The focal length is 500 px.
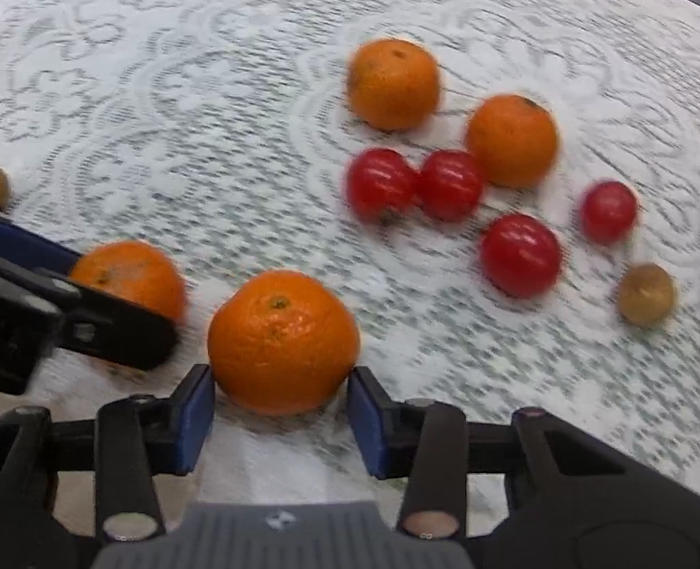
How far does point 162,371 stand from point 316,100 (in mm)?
158

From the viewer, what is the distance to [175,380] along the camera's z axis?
0.565ft

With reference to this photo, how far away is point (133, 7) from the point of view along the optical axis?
0.304 metres

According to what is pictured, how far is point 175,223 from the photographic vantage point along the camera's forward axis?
8.25 inches

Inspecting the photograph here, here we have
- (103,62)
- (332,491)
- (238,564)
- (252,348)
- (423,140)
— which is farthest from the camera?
(103,62)

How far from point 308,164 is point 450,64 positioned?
0.119 metres

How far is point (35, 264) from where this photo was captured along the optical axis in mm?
157

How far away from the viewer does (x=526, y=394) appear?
17.9cm

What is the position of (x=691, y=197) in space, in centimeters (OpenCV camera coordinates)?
(19.3, -4.5, 23.8)

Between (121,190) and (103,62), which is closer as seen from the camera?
(121,190)

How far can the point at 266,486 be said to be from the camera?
157mm

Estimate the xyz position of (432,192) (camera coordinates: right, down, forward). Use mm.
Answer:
(34, -37, 203)

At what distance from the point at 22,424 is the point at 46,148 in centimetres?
20.5

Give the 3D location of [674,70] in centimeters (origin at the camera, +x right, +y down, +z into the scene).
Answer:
(25.4, -15.5, 31.0)

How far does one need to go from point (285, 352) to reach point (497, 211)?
0.134 m

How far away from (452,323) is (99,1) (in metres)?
0.337

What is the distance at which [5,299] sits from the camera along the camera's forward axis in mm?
75

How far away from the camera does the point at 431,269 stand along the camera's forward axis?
0.204 m

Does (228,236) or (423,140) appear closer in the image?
(228,236)

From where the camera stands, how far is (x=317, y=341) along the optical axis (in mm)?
131

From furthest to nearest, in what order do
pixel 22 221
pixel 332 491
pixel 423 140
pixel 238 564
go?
pixel 423 140, pixel 22 221, pixel 332 491, pixel 238 564

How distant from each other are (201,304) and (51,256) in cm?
6.0

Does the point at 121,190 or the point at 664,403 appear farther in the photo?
the point at 121,190
